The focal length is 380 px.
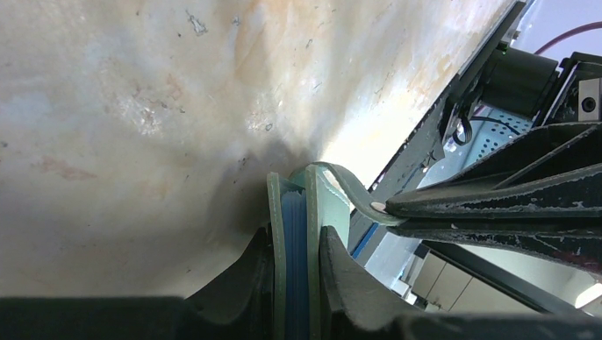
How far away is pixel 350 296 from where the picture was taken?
79 mm

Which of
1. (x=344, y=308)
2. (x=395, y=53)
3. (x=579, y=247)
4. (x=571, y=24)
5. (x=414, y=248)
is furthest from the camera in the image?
(x=414, y=248)

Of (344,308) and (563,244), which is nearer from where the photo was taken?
(344,308)

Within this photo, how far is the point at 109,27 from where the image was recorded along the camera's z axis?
65mm

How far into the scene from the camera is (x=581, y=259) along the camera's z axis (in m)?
0.114

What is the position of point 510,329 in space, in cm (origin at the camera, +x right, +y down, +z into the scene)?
(1.8, 1.3, 3.1)

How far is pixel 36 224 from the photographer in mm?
69

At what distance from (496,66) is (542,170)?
11.51 inches

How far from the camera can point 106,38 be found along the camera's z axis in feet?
0.215

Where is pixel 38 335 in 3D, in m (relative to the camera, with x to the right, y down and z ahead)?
(-0.022, 0.014, 0.031)

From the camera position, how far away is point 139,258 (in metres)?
0.098

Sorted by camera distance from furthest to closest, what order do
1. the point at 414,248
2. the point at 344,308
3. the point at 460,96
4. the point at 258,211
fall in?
the point at 414,248 → the point at 460,96 → the point at 258,211 → the point at 344,308

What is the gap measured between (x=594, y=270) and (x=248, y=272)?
104 mm

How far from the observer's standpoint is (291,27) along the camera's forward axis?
4.27 inches

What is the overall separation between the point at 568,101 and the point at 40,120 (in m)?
0.410

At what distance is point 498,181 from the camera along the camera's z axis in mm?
144

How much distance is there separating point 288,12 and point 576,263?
4.48 inches

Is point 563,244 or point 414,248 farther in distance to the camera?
point 414,248

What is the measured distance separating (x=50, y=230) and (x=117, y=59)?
36mm

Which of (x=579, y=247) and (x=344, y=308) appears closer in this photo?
(x=344, y=308)

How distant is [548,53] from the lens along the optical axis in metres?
0.655

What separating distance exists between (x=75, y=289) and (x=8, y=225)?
0.026 m

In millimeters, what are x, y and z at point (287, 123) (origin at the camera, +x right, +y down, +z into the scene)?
(-5, -16, 131)
